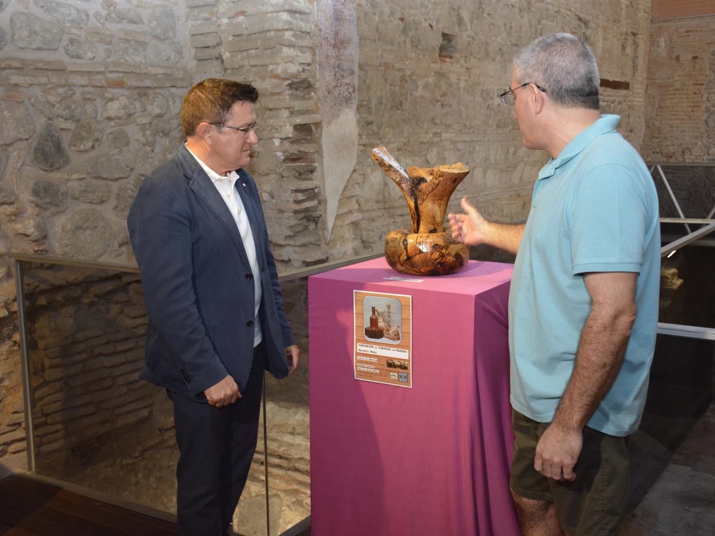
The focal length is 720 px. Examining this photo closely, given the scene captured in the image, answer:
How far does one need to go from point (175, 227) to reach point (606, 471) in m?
1.33

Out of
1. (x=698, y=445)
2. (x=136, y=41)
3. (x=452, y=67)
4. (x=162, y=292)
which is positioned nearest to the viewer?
(x=162, y=292)

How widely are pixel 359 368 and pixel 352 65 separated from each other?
122 inches

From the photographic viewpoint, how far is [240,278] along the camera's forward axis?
2.22 m

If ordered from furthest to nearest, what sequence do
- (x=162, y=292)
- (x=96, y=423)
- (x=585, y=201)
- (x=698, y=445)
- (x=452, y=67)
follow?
(x=452, y=67) → (x=96, y=423) → (x=698, y=445) → (x=162, y=292) → (x=585, y=201)

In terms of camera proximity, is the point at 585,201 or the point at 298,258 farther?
the point at 298,258

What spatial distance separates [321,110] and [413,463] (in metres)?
2.86

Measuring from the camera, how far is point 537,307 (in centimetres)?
179

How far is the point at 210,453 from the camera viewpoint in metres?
2.22

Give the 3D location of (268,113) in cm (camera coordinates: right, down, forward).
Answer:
(-55, -95, 446)

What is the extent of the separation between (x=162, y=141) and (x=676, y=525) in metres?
3.48

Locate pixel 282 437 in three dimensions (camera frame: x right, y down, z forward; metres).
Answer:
(-0.29, 0.66, 2.80)

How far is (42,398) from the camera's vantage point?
3.38 m

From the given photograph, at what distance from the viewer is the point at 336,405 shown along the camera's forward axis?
2.38 meters

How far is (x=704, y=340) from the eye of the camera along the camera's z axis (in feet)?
7.95

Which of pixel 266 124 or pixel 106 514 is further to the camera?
pixel 266 124

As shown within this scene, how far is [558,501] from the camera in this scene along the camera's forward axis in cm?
187

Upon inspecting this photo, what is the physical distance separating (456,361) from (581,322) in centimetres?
47

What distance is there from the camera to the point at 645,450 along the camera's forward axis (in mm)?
2579

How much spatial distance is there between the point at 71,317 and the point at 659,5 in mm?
12057

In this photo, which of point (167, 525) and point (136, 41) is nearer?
point (167, 525)

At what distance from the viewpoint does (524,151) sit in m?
7.63

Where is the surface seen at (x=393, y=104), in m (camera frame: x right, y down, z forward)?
(0.27, -1.23, 5.44)
